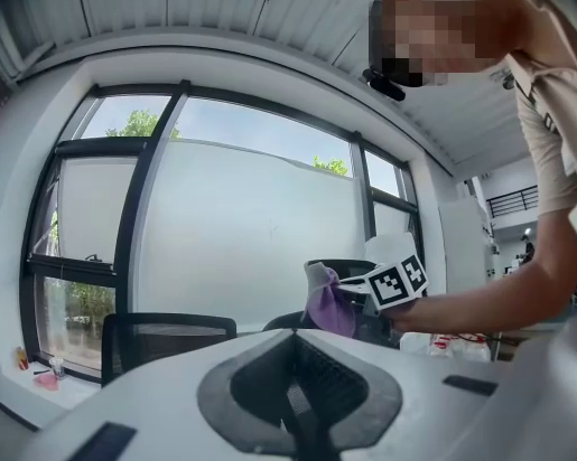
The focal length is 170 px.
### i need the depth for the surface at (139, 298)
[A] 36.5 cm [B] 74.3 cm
B

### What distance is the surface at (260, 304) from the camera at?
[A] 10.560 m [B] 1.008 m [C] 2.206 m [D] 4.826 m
B

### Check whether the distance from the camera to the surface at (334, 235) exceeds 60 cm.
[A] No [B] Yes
B

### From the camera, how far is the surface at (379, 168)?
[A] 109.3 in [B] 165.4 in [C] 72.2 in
C

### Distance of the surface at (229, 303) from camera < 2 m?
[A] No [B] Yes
B

